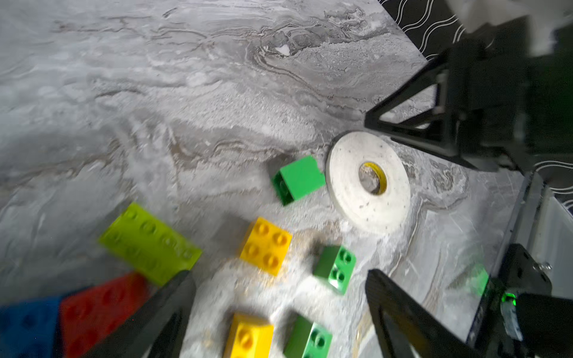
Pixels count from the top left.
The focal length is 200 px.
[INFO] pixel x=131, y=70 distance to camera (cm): 20.4
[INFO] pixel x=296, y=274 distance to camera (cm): 19.3
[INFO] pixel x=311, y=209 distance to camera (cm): 22.0
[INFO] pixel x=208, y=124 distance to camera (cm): 21.2
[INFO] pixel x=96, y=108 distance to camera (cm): 18.2
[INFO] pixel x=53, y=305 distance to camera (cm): 10.9
